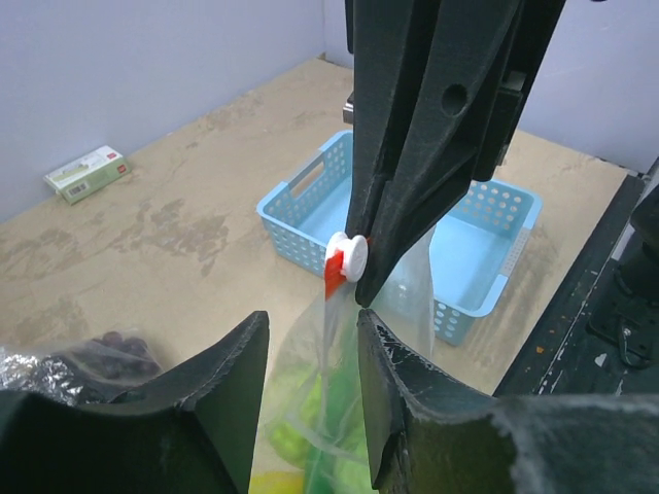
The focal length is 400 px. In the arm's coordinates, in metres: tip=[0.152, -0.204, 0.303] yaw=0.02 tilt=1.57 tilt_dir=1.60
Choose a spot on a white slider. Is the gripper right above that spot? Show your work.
White slider: at (353, 247)
Going straight down, the gripper lands at: (341, 491)
Offset right in the picture ≈ 0.016 m
Offset up in the picture ≈ 0.004 m
Picture right, in the arm's axes = (cos(yaw), sin(yaw)) = (cos(0.02), sin(0.02)) = (1.000, 0.020)
Picture up, in the arm's axes = (-sin(yaw), cos(yaw)) = (-0.020, 1.000)
Move = offset right * picture right + offset up * picture up = 0.016 * (1.000, 0.020) + 0.004 * (-0.020, 1.000) = (0.016, 0.004) m
Target = tip + move = (0.152, -0.204) + (0.016, 0.004) = (0.168, -0.200) m
Length of the move = sqrt(0.016^2 + 0.004^2) = 0.016 m
Lined up (within 0.02 m)? 0.016 < 0.02, so yes
